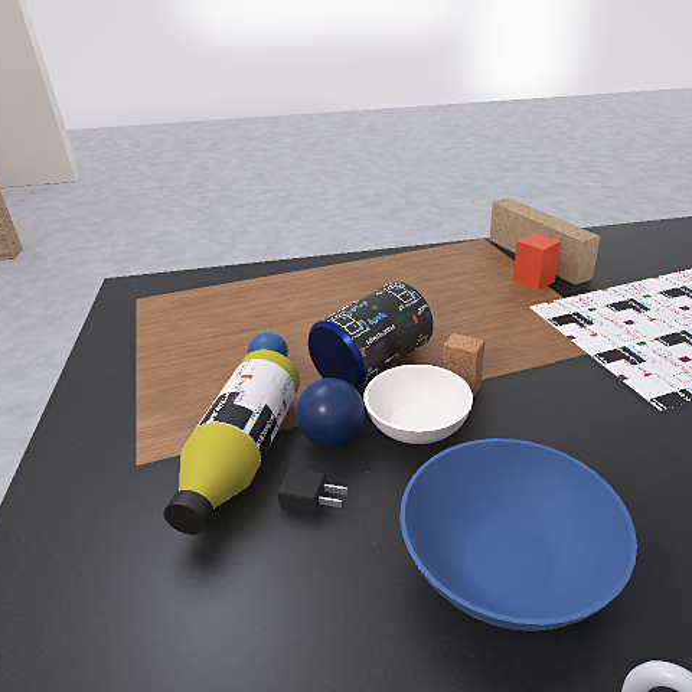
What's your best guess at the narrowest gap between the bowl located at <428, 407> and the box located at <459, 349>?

Roughly 10 mm.

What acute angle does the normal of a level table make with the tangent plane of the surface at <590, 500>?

Roughly 28°.

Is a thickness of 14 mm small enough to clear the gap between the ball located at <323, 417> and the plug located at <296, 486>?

Yes.

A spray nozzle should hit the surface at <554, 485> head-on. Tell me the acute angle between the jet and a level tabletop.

Roughly 34°.

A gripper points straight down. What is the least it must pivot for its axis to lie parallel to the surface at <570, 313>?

Roughly 90°.

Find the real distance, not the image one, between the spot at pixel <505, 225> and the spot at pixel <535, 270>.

Roughly 133 mm.

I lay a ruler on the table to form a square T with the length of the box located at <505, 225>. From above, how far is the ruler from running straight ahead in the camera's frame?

Roughly 64°.

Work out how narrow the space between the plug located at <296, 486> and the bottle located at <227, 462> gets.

Roughly 22 mm.

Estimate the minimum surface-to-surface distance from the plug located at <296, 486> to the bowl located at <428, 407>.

Roughly 58 mm.

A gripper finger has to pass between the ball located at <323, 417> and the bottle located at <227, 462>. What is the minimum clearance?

Roughly 11 mm.

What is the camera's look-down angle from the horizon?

Roughly 33°.

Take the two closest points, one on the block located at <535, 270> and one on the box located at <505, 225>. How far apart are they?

Roughly 15 mm.

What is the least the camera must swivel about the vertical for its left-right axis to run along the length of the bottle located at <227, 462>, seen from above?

Roughly 76°.

